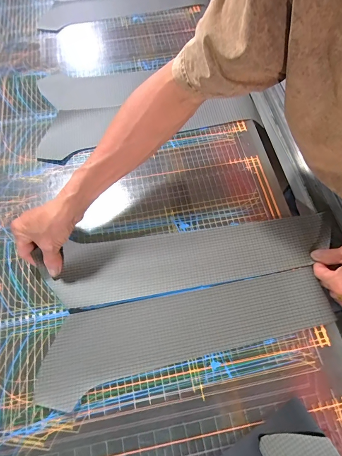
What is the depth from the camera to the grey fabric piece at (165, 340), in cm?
37.9
